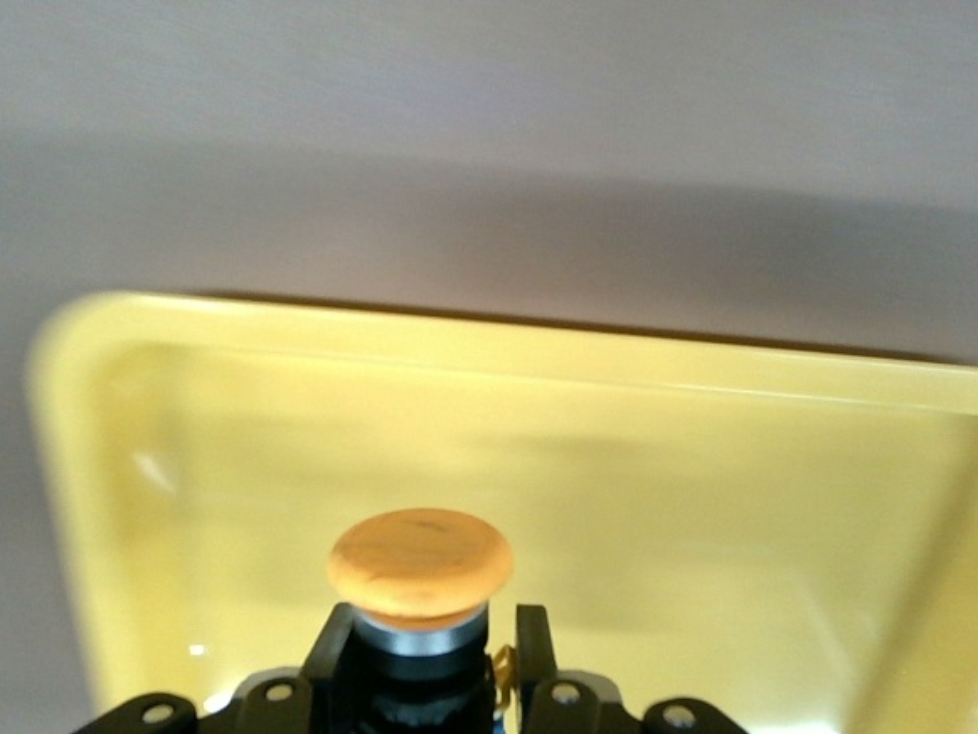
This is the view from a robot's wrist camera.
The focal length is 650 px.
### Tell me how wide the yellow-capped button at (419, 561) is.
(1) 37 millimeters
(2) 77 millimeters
1

